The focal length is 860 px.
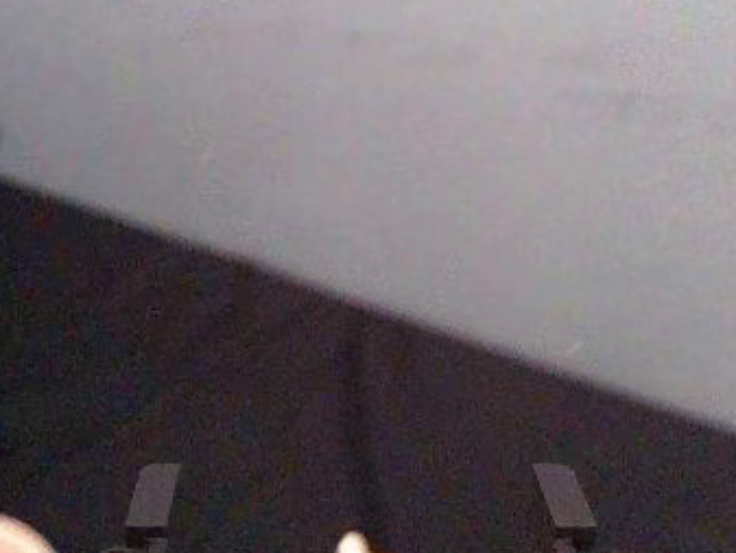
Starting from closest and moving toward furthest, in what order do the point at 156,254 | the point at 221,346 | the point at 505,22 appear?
1. the point at 505,22
2. the point at 221,346
3. the point at 156,254

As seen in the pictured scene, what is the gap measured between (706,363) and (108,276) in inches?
15.98

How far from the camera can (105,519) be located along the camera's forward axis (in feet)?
1.380

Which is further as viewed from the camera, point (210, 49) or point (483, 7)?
point (210, 49)

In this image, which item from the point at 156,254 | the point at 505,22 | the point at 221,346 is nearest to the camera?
the point at 505,22

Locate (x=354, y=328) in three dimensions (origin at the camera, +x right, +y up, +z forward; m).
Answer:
(-0.009, -0.032, 0.533)

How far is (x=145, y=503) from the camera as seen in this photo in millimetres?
148

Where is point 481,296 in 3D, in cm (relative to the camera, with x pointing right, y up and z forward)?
(6.5, -1.1, 50.8)

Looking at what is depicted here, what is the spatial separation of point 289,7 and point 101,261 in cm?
26.1

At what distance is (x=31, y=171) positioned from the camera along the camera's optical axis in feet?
2.581

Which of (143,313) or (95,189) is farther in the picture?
(95,189)

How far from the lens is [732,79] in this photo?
0.365m

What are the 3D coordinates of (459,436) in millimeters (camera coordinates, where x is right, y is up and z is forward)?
(46, -80, 446)

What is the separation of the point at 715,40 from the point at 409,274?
0.234 meters

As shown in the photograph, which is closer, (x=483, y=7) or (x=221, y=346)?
(x=483, y=7)

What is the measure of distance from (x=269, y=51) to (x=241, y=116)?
0.196ft

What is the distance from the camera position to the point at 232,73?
553mm

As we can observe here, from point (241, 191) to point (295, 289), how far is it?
0.271 ft

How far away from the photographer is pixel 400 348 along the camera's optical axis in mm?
513

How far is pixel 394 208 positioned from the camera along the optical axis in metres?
0.520

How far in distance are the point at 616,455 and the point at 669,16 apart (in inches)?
8.07

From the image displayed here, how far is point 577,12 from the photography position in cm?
39.2

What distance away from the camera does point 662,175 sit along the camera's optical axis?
404mm
